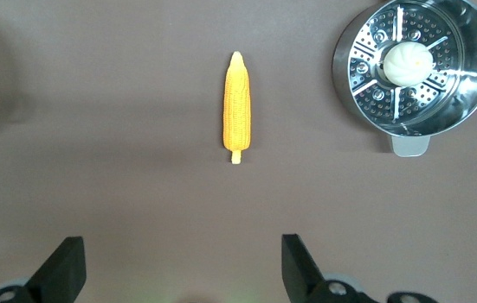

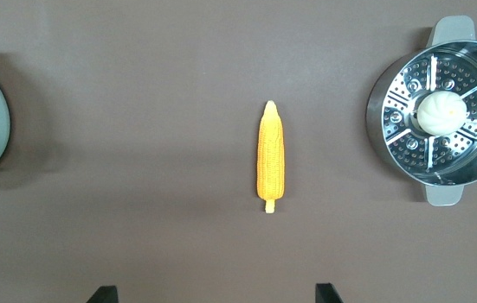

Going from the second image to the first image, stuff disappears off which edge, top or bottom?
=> top
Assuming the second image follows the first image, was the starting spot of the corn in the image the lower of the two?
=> no
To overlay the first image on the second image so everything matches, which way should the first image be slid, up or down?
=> down
